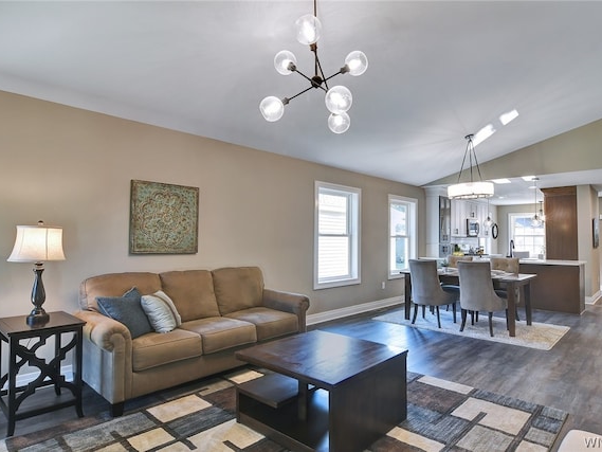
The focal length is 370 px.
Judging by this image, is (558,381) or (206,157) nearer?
(558,381)

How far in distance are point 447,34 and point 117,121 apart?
309cm

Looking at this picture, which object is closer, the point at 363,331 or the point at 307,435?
the point at 307,435

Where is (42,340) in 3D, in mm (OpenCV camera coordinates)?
(-1834, 813, 2646)

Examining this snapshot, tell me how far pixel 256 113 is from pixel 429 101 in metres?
2.03

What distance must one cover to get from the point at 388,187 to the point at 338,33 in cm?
433

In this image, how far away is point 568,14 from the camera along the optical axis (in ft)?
10.2

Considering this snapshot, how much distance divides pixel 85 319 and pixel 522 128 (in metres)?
6.29

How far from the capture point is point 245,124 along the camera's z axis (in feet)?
13.6

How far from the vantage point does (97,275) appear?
131 inches

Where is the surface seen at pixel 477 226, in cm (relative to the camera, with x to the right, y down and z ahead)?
(480, 0, 985)

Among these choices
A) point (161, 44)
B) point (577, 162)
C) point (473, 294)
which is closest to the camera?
point (161, 44)

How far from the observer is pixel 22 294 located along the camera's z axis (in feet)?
9.90

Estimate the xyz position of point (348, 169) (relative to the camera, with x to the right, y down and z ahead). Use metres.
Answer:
(0.79, -0.92, 6.01)

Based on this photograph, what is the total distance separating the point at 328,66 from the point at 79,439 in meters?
3.37

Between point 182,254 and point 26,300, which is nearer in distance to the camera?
point 26,300

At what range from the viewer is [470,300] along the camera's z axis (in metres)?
4.89

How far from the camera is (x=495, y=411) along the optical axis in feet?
8.72

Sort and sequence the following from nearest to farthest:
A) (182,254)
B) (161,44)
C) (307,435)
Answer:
(307,435), (161,44), (182,254)

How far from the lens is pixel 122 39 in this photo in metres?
2.65

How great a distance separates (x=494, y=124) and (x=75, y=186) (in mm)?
5371

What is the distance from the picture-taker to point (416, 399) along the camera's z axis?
9.41 feet

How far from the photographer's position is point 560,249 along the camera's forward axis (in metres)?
7.50
